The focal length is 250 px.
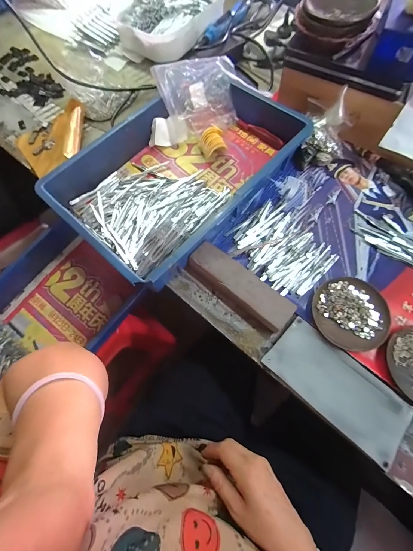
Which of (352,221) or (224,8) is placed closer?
(352,221)

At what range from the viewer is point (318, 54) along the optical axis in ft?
1.493

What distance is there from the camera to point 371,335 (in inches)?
15.23

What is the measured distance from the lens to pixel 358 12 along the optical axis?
41.1 cm

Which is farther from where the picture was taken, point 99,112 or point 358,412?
point 99,112

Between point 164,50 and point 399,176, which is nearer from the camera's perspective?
point 399,176

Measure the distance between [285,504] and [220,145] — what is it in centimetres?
56.7

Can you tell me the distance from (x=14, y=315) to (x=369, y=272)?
777 mm

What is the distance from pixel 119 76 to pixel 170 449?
840 mm

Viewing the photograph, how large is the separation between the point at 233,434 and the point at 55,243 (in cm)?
60.9

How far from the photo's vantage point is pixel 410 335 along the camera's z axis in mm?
388

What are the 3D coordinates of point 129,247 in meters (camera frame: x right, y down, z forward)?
(-0.129, -0.047, 0.425)

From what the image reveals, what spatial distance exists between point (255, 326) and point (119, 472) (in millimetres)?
257

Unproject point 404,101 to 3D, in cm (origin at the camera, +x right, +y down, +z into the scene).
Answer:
(34.7, -30.4, 44.0)

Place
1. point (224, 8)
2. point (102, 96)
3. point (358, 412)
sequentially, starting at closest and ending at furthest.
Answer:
point (358, 412) < point (102, 96) < point (224, 8)

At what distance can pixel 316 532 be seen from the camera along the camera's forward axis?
402 millimetres

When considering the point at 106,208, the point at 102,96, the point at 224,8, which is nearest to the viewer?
the point at 106,208

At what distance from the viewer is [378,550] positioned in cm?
72.9

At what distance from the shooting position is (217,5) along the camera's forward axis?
2.104ft

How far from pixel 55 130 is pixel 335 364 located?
2.488 ft

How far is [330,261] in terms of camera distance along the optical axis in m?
0.439

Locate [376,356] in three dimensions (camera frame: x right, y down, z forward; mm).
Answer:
(261, 123, 385)

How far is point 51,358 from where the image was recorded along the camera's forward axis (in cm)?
25.4
